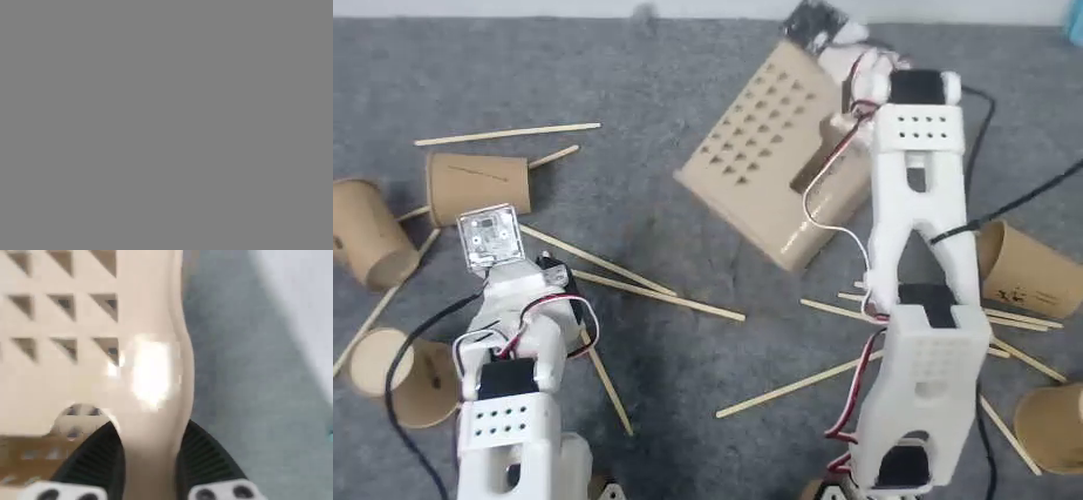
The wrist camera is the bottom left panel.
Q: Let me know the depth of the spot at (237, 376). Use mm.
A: approximately 268 millimetres
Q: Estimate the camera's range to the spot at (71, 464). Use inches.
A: approximately 3.3 inches
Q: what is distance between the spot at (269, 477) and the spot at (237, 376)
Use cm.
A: approximately 12.9 centimetres
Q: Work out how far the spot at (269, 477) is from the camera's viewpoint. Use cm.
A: approximately 28.5 centimetres
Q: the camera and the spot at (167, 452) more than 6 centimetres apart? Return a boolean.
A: true
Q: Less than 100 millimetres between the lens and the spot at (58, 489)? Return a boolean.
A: true
